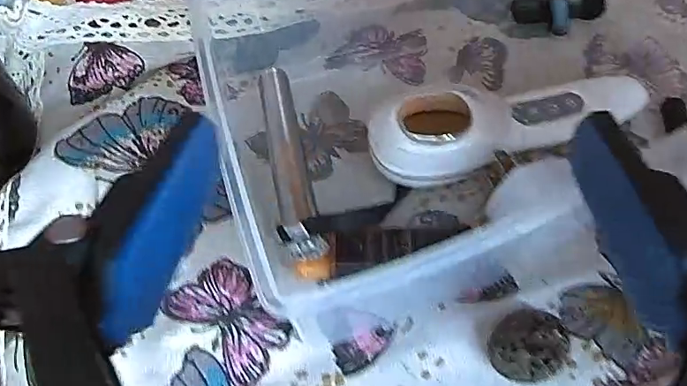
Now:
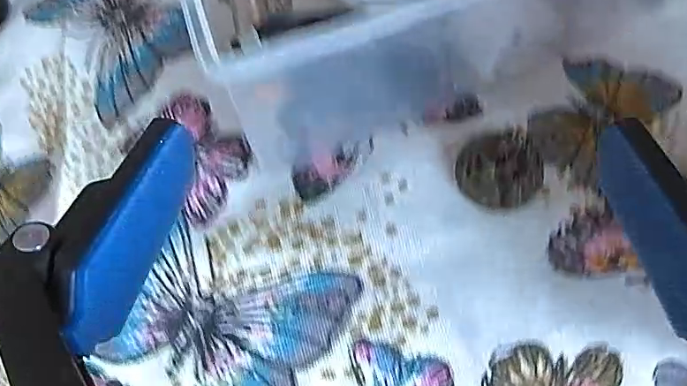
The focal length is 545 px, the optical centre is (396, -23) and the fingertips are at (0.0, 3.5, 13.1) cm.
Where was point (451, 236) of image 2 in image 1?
out of view
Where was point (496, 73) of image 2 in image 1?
[532, 250]
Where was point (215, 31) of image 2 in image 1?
[254, 197]
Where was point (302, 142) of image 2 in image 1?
[342, 318]
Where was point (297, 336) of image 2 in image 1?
out of view
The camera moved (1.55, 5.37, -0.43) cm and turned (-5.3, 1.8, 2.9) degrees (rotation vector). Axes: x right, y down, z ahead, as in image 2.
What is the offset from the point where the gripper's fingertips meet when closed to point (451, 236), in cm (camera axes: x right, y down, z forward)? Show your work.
Same point in image 1: out of view, so can't triangulate
Depth by eye ≈ 17.3 cm
Right of the camera ≈ 1.9 cm
Down from the camera ≈ 9.0 cm
From the fingertips = (right, down, depth) - fingertips = (1.9, 9.0, 17.3) - (0.0, 3.5, 13.1) = (1.9, 5.5, 4.2) cm
Is that point where the fingertips would close? no
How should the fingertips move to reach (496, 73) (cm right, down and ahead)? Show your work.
Same point in image 1: (532, 250)
Lens distortion: too large to triangulate
Depth by eye ≈ 21.5 cm
Right of the camera = (x - centre x) · depth / focal length = (496 - 396) · 21.5 / 545 = 3.9 cm
Down from the camera = (y - centre y) · depth / focal length = (73 - (-23)) · 21.5 / 545 = 3.8 cm
From the fingertips = (right, down, depth) - fingertips = (3.9, 3.8, 21.5) - (0.0, 3.5, 13.1) = (3.9, 0.3, 8.4) cm
Is that point where the fingertips would close? no
